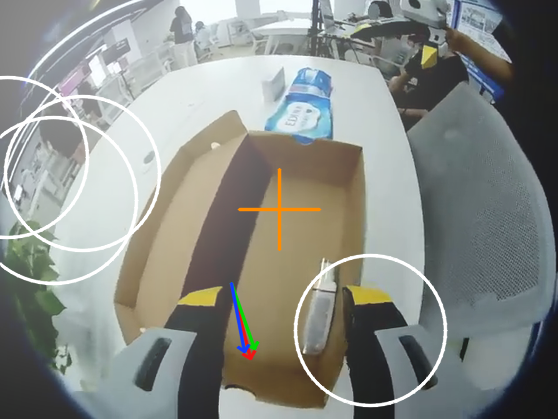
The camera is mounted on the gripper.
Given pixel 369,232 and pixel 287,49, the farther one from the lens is pixel 287,49.
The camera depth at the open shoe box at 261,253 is 241mm.
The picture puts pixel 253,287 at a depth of 220mm.
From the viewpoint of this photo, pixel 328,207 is 267mm away.
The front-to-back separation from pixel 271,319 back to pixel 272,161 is 67mm.
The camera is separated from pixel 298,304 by 209mm.
